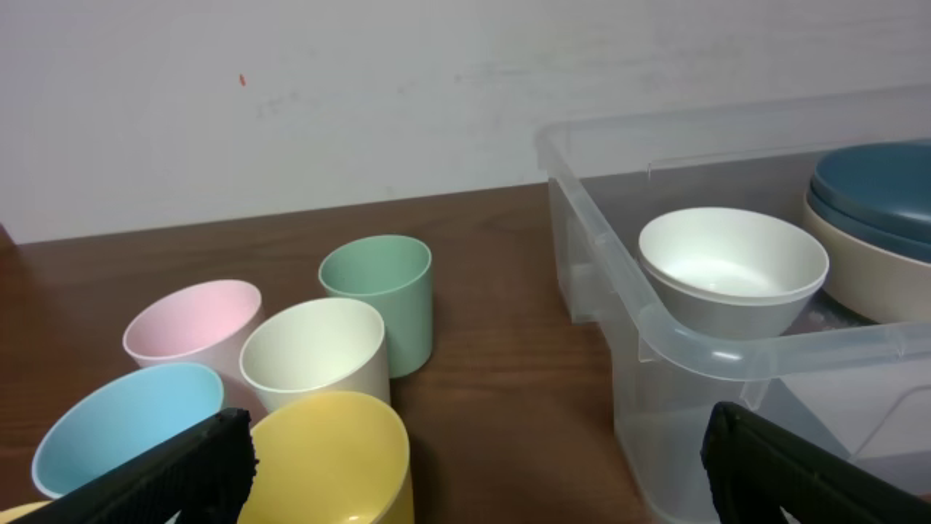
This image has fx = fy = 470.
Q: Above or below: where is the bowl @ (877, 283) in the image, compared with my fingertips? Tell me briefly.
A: The bowl @ (877, 283) appears above the fingertips in the image.
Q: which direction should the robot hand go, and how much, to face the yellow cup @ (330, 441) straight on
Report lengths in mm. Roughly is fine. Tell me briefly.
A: Go 66mm left and 104mm down.
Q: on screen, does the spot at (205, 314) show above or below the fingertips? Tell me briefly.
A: The spot at (205, 314) appears above the fingertips in the picture.
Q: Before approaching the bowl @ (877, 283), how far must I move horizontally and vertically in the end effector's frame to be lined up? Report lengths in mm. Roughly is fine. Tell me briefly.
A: Go 263mm right and 71mm down.
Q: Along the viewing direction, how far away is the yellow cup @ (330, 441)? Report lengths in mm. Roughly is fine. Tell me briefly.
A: I'd estimate 226mm.
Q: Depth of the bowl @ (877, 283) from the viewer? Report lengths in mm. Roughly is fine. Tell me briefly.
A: The bowl @ (877, 283) sits about 299mm away.
